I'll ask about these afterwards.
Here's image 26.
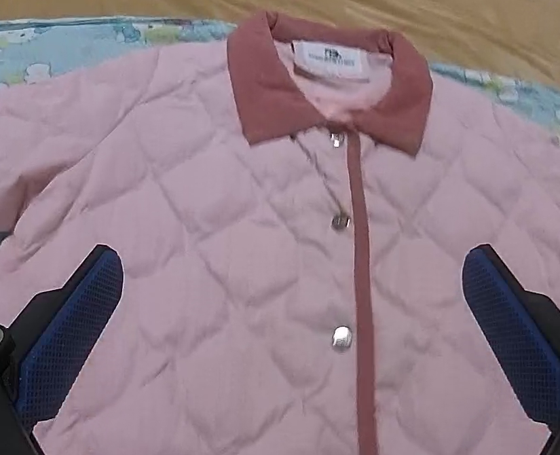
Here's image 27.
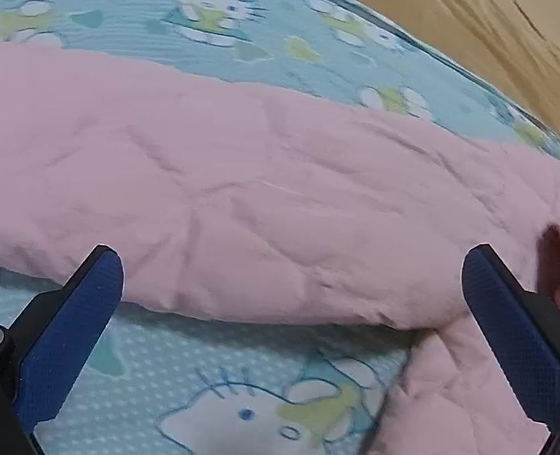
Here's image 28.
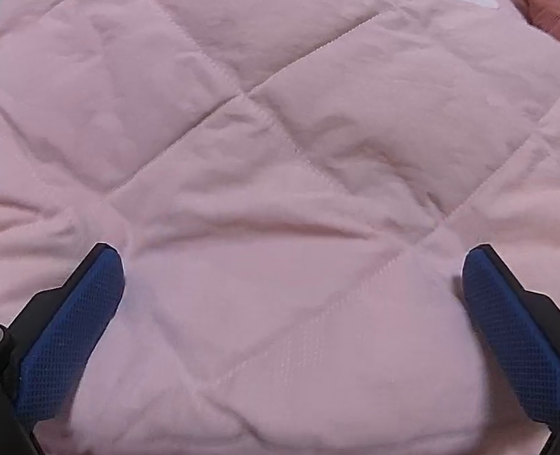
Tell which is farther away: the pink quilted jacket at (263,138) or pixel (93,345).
the pink quilted jacket at (263,138)
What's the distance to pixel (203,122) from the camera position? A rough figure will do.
12 cm
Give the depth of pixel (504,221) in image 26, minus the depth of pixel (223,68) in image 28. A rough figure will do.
22 cm
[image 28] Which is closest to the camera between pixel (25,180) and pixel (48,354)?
pixel (48,354)
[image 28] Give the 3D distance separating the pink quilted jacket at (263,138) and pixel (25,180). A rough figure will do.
7 cm
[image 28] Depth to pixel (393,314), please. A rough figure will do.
11 cm
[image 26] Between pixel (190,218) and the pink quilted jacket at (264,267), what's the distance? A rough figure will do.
7 cm
